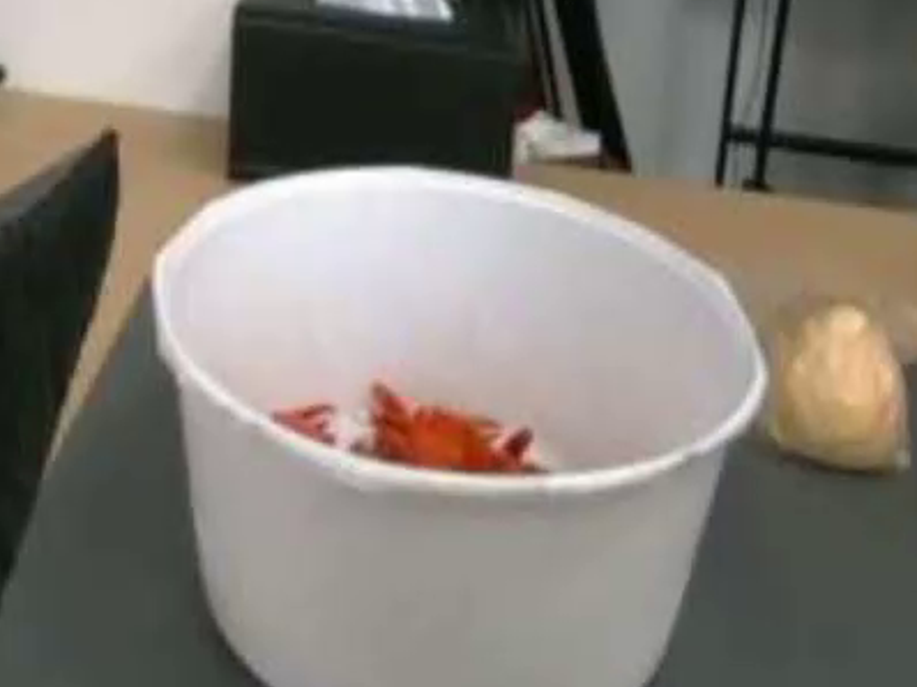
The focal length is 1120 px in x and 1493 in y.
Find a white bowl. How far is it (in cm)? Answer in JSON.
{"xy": [441, 614], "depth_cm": 34.5}
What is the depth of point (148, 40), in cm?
88.2
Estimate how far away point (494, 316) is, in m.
0.53
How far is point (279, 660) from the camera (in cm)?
37.3
